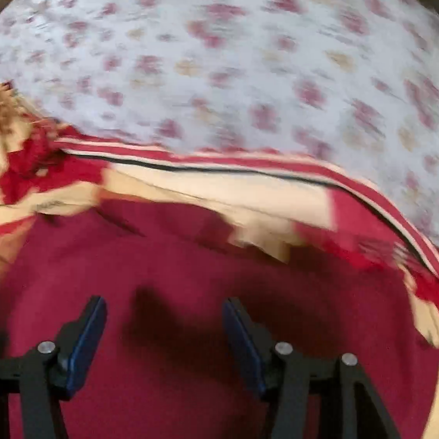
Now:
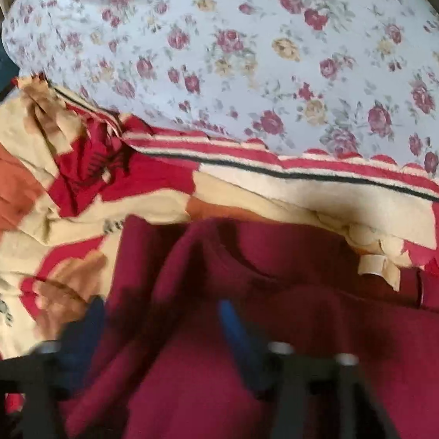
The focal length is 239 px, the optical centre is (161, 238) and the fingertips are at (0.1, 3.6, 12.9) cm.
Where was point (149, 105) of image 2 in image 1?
[83, 115]
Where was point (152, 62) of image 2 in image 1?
[90, 81]
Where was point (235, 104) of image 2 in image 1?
[144, 114]
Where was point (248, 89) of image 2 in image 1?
[154, 102]
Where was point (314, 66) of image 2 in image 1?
[207, 79]
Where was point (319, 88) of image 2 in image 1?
[210, 97]
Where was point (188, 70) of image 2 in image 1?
[114, 88]
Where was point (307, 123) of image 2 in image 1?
[198, 126]
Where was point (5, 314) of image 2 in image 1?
out of view
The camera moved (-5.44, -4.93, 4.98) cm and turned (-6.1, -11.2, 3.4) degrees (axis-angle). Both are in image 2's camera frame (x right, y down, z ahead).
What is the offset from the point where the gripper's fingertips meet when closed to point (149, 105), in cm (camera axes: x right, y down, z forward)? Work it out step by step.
Same point in image 1: (83, 115)
Lens distortion: too large to triangulate
Estimated depth ≈ 26.2 cm
Right of the camera ≈ -1.6 cm
Down from the camera ≈ -16.5 cm
Offset = (right, down, depth) - fingertips = (-1.6, -16.5, 26.2) - (0.1, 3.6, 12.9) = (-1.7, -20.1, 13.3) cm
Would closing now pinch that exact spot? no
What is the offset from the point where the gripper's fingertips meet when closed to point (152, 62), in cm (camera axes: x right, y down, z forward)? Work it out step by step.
Same point in image 1: (90, 81)
Lens distortion: too large to triangulate
Estimated depth ≈ 22.5 cm
Right of the camera ≈ -1.1 cm
Down from the camera ≈ -20.8 cm
Offset = (right, down, depth) - fingertips = (-1.1, -20.8, 22.5) - (0.1, 3.6, 12.9) = (-1.2, -24.4, 9.6) cm
Would closing now pinch that exact spot? no
